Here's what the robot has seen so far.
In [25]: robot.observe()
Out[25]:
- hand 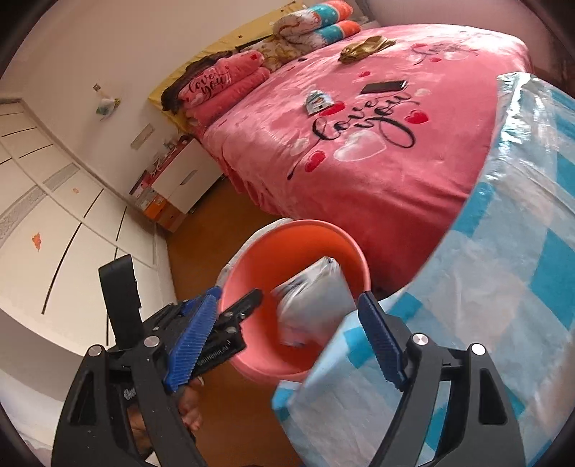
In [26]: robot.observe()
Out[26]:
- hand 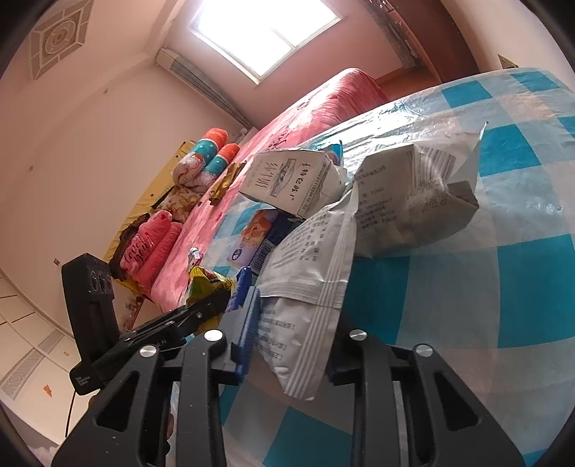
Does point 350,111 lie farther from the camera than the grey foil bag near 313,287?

Yes.

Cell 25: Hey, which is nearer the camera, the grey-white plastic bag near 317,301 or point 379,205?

It looks like the grey-white plastic bag near 317,301 is nearer.

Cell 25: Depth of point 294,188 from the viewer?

Estimated at 47.4 cm.

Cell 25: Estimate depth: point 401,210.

26.3 cm from the camera.

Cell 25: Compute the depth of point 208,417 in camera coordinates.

76.5 cm from the camera.

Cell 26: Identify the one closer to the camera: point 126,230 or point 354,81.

It looks like point 354,81 is nearer.

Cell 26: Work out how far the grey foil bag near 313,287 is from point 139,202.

Around 258.5 cm.

